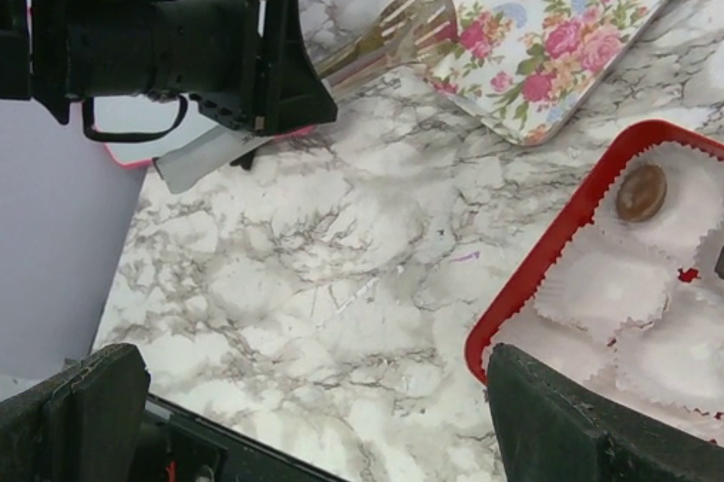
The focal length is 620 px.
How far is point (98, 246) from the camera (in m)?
0.879
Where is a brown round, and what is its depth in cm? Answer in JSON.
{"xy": [643, 188], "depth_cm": 37.8}
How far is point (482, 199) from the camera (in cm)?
47.8
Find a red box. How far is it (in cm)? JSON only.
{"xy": [647, 134], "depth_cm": 36.1}
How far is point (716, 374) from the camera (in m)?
0.337
